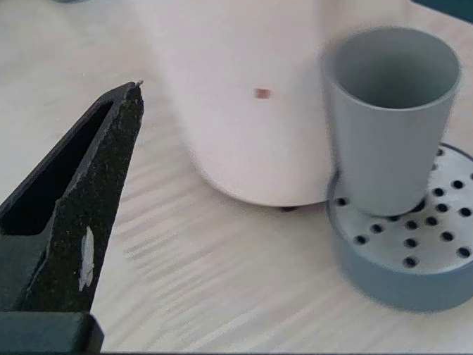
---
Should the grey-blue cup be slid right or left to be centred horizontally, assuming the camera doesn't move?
Left
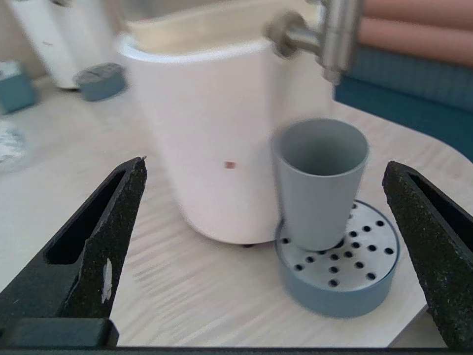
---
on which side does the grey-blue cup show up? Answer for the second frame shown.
Right
